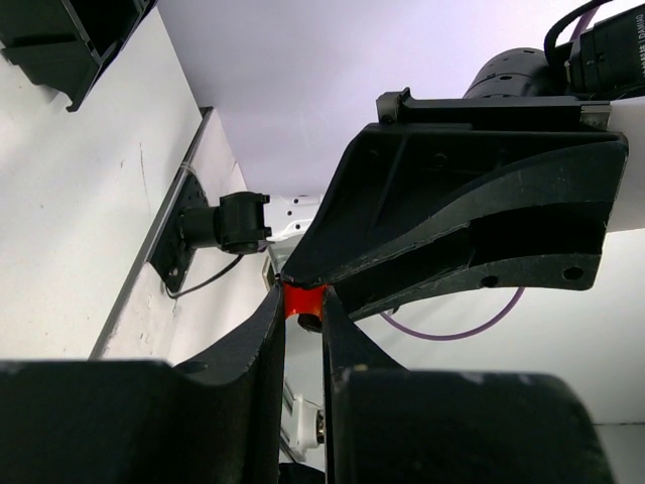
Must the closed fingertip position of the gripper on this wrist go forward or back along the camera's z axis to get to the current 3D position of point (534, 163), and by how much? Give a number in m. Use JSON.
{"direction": "back", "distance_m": 0.019}

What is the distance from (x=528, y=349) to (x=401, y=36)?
3.978 feet

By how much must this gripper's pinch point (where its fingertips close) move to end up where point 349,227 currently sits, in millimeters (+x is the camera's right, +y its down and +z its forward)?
(17, -24, 1)

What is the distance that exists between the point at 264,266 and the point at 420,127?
3.008 feet

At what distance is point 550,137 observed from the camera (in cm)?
13.4

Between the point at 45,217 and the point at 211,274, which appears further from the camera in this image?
the point at 211,274

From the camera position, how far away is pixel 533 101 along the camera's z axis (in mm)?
150

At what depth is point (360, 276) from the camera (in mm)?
151

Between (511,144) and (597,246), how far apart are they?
51 millimetres

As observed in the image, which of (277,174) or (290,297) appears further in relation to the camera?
(277,174)

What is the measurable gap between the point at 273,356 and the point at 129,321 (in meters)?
0.434

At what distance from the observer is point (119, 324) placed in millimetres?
450

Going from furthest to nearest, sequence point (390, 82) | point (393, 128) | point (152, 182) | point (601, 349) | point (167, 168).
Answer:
point (601, 349), point (390, 82), point (167, 168), point (152, 182), point (393, 128)

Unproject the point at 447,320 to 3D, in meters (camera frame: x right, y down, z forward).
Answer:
(0.437, 0.261, 1.356)

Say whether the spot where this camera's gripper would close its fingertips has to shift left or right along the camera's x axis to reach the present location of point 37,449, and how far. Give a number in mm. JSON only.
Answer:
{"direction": "left", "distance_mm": 16}

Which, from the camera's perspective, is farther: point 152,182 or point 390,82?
point 390,82

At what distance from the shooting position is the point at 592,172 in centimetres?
13.0

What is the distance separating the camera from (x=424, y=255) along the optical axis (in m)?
0.156

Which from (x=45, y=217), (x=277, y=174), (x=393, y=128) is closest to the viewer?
(x=393, y=128)

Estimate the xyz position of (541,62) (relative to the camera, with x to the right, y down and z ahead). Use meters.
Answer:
(0.123, -0.102, 0.217)

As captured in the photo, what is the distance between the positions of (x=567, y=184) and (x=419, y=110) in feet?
0.219

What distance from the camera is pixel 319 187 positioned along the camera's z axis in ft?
3.004

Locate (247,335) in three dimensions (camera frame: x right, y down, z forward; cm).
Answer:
(-1.8, 2.2, 9.5)

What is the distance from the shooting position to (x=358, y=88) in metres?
0.736

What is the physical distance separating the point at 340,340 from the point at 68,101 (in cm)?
44.2

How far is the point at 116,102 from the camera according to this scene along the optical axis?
0.483 m

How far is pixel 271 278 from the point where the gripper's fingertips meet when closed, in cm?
95.4
